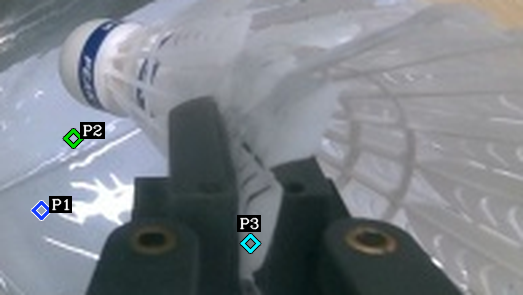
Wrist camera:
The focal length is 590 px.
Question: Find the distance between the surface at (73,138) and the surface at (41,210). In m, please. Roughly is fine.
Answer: about 0.05 metres

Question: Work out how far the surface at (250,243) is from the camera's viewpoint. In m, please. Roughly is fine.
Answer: about 0.08 metres

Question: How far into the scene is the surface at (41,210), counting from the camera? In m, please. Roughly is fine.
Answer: about 0.30 metres

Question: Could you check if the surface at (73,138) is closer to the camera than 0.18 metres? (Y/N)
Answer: N

